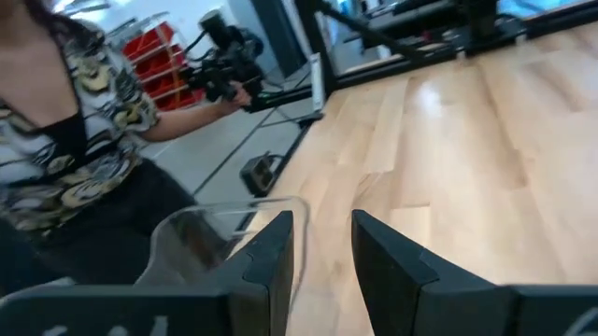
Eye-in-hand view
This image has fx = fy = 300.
How far back from the lens is pixel (325, 55)? Measure in centimetres. Use a full sentence. In this image, the depth of pixel (325, 55) is roughly 75.4 centimetres.
Pixel (568, 189) and the person at (64, 160): distance? Measure in centimetres. Use a full sentence. The person at (64, 160) lies at a distance from pixel (568, 189) of about 72.1 centimetres.
What's the distance to pixel (298, 147) from the camera position? Measure in centimetres. Use a full sentence. In camera coordinates, pixel (298, 147) has a depth of 57.2 centimetres.
For this image, determine the depth of the person at (64, 160). Measure in centimetres. Use a full sentence. The photo places the person at (64, 160) at a depth of 54.0 centimetres.
Pick the nearer of pixel (568, 189) and pixel (358, 107). Use a full sentence. Between pixel (568, 189) and pixel (358, 107), the one closer to the camera is pixel (568, 189).
Given pixel (371, 95) and pixel (71, 69), return the one farther from the camera. Use a full sentence. Of pixel (371, 95) and pixel (71, 69), the one farther from the camera is pixel (371, 95).
Can you tell how far pixel (558, 172) is from the camera? Measure in centimetres. Use a full sentence. Pixel (558, 172) appears at a camera distance of 30.0 centimetres.
